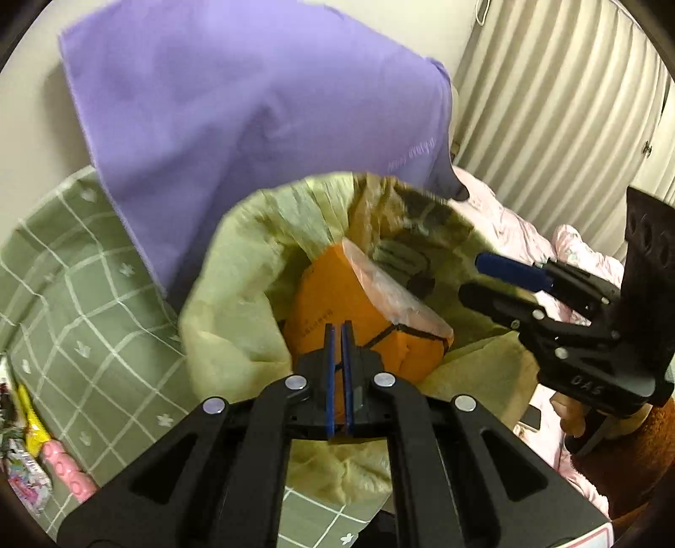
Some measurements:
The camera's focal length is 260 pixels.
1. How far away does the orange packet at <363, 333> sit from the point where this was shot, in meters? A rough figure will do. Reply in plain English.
The camera sees the orange packet at <363, 333> at a depth of 0.15 m.
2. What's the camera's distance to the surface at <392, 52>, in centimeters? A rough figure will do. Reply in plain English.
In camera coordinates, the surface at <392, 52> has a depth of 36 cm.
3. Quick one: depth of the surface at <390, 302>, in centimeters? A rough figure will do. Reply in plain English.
The surface at <390, 302> lies at roughly 16 cm from the camera.
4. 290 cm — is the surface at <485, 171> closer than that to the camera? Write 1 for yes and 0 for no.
1
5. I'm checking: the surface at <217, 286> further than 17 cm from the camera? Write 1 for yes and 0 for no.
0
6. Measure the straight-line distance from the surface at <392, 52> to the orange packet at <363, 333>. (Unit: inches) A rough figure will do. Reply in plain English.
As the crow flies, the surface at <392, 52> to the orange packet at <363, 333> is 20 in.
